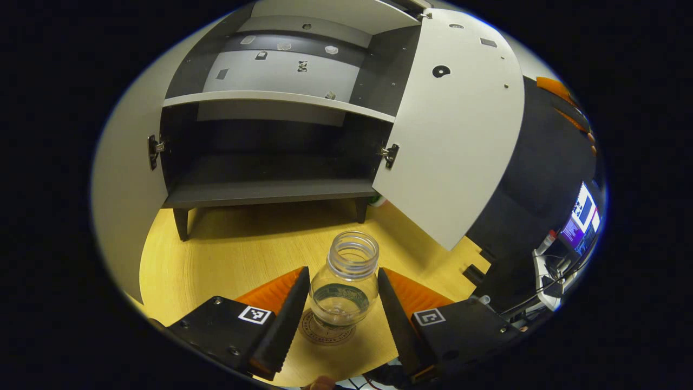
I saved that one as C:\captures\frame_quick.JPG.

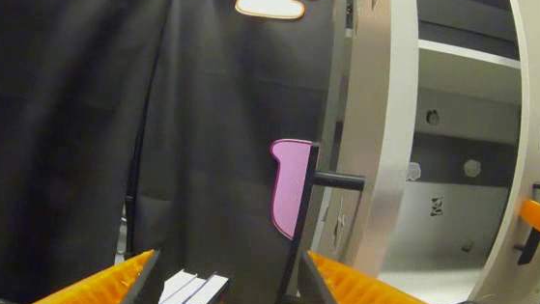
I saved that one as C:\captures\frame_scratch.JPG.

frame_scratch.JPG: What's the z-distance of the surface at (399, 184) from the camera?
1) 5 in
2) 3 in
1
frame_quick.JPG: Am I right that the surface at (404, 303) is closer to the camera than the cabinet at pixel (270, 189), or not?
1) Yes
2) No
1
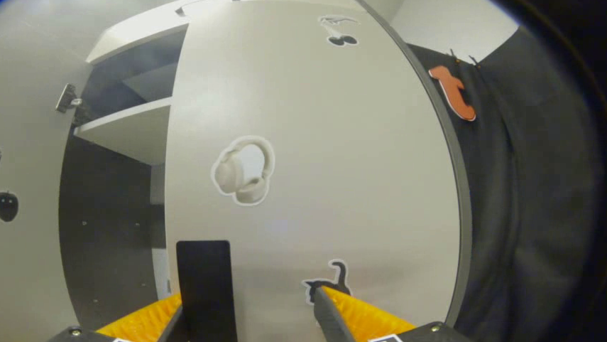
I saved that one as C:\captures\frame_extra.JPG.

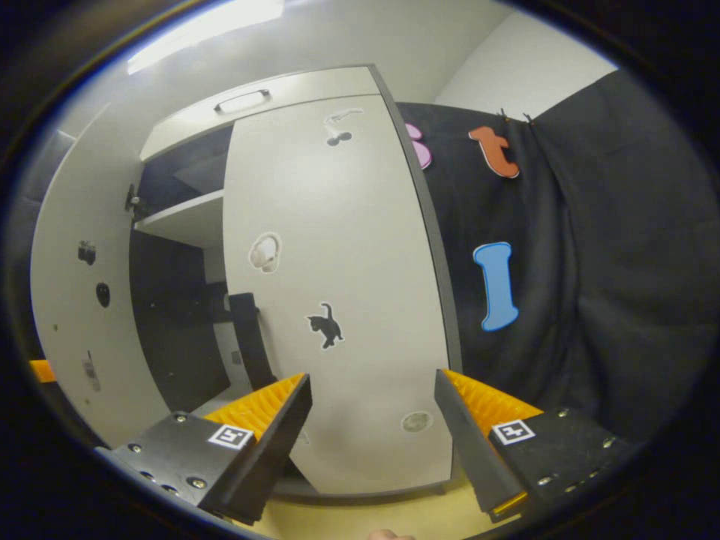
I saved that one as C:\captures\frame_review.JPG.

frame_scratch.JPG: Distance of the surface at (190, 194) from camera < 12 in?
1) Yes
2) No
2
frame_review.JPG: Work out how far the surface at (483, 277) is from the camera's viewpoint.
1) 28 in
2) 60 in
1
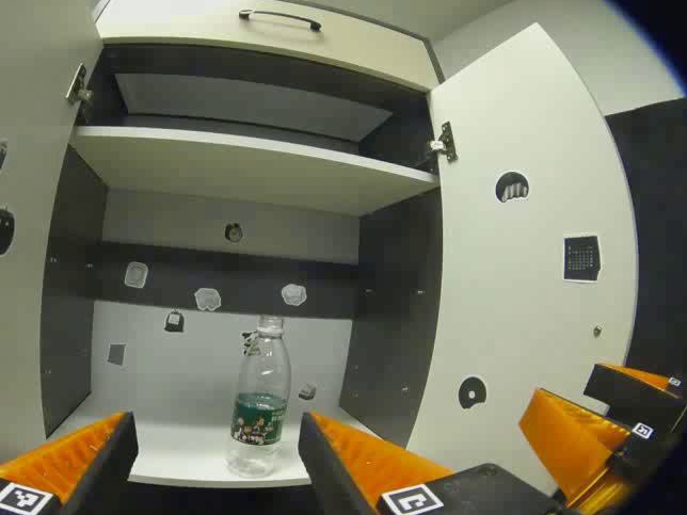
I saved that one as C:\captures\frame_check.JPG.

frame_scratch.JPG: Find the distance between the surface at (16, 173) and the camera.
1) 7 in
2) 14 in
2
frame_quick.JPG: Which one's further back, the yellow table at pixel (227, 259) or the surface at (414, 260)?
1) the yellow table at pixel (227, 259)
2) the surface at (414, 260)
2
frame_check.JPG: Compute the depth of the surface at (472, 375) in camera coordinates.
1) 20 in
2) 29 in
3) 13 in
3
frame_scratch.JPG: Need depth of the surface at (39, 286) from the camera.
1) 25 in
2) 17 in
2
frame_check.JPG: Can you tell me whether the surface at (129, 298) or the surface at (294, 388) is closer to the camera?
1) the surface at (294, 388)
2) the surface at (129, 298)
2
